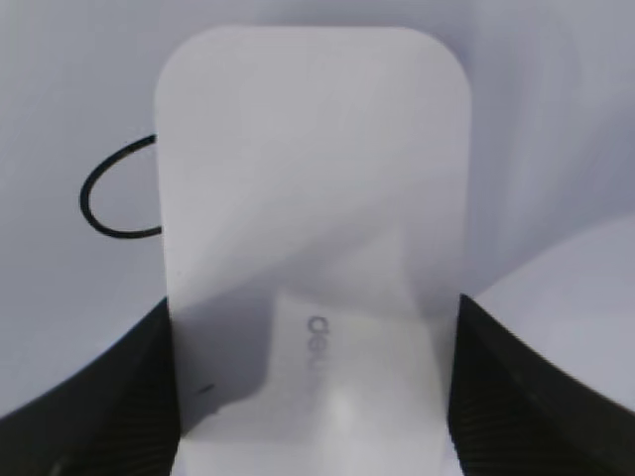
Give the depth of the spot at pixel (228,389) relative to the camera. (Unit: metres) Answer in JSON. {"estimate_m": 0.106}
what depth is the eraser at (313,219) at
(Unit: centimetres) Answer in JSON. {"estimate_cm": 9.7}
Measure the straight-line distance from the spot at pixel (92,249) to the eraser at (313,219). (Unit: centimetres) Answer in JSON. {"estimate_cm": 7.5}
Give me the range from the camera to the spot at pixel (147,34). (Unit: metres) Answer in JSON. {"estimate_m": 0.121}
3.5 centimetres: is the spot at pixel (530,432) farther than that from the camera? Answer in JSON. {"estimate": true}
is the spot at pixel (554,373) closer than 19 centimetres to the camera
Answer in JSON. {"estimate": true}
